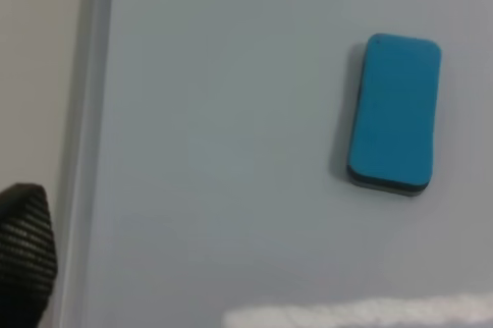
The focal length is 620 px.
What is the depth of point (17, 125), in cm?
38.4
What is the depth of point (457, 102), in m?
0.411
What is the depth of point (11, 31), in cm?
40.2
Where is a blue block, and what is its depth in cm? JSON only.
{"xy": [390, 152], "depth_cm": 37.7}
